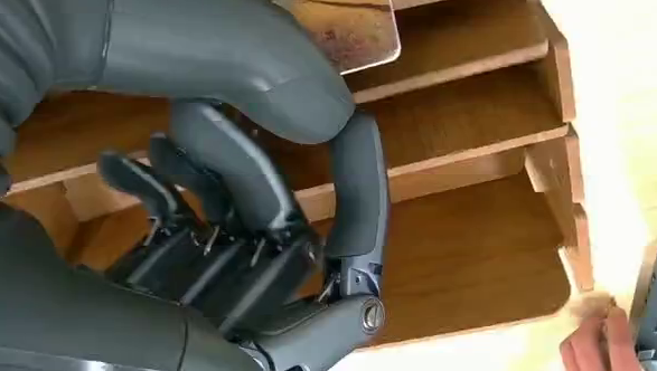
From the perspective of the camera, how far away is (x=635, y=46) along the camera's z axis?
0.22m

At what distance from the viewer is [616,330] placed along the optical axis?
0.38m

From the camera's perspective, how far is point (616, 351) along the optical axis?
14.60 inches

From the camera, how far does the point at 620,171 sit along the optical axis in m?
0.28

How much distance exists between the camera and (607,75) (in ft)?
0.77

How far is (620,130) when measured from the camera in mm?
256

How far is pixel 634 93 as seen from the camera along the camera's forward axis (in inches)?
9.43

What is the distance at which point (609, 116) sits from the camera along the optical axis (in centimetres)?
25.0

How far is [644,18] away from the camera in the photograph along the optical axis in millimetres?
212
